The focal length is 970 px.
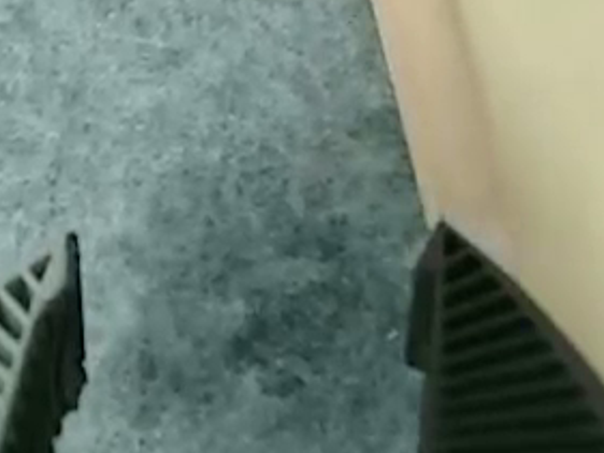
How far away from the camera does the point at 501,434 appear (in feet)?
0.32

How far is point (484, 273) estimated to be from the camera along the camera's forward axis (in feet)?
0.40

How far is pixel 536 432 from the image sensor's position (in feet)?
0.32

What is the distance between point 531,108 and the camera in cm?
14.9

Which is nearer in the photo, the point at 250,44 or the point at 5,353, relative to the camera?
the point at 5,353

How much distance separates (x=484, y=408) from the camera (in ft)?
0.33

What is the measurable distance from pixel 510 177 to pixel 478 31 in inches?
0.90

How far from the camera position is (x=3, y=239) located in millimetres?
153

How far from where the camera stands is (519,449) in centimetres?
9.5

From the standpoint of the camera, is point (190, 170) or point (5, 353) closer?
point (5, 353)

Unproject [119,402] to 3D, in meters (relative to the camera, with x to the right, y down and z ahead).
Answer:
(-0.028, 0.027, 0.148)

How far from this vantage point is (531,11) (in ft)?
0.50

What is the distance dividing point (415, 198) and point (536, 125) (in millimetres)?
20

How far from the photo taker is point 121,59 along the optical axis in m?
0.15

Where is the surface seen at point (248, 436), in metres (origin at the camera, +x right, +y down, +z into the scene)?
(-0.008, 0.031, 0.146)

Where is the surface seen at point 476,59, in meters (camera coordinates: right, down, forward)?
(0.026, -0.025, 0.149)

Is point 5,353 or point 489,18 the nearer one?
point 5,353

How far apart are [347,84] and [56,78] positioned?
0.156ft

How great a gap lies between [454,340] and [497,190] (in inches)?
1.62
